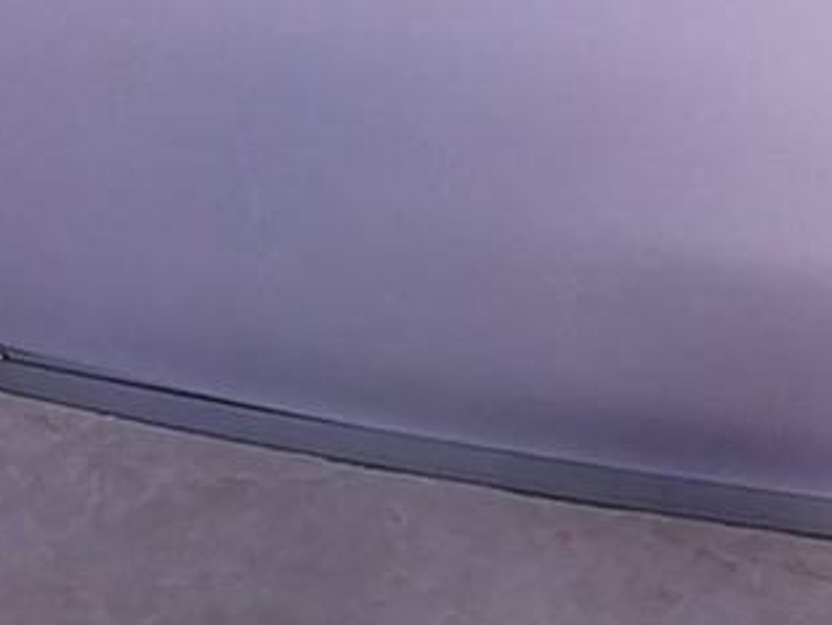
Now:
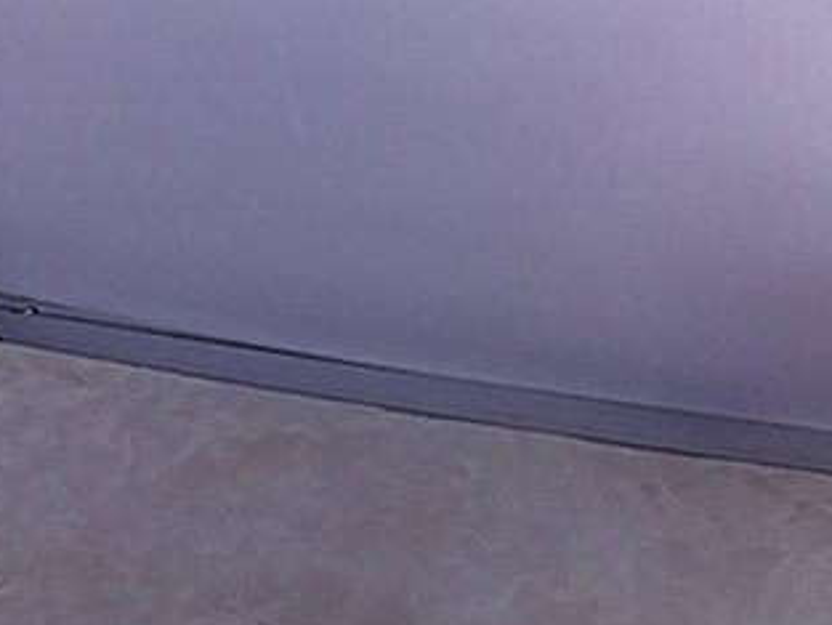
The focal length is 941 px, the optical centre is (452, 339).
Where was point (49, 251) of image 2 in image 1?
[22, 303]
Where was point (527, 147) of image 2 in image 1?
[458, 232]
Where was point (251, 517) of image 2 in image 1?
[206, 554]
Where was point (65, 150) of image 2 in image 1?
[41, 213]
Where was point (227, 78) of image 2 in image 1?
[192, 160]
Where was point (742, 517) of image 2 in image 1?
[646, 561]
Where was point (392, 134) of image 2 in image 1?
[338, 216]
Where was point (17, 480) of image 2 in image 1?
out of view
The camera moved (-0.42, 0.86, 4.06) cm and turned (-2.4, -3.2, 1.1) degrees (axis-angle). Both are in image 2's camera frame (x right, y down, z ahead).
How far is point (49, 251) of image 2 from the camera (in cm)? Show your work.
In image 1: (22, 303)
Lens distortion: too large to triangulate
Depth ≈ 42.2 cm
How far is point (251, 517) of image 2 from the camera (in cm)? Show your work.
In image 1: (206, 554)
Lens distortion: too large to triangulate
Depth ≈ 33.3 cm
